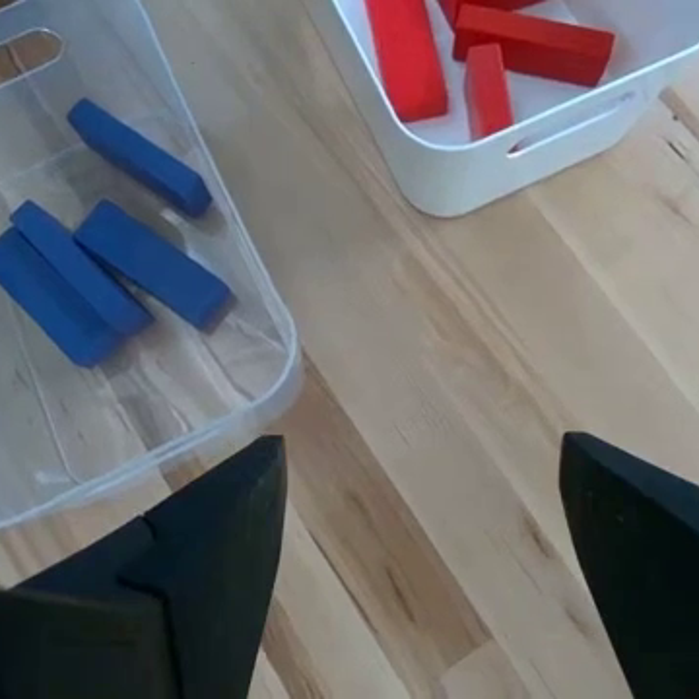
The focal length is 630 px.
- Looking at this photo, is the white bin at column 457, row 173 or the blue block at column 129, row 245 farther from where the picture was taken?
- the blue block
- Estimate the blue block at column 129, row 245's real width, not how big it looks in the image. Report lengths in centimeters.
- 2.5 centimeters
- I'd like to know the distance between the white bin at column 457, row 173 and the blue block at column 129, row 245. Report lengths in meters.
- 0.156 meters
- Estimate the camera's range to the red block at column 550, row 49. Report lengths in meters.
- 0.303 meters
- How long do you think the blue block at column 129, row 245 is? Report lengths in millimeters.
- 79 millimeters
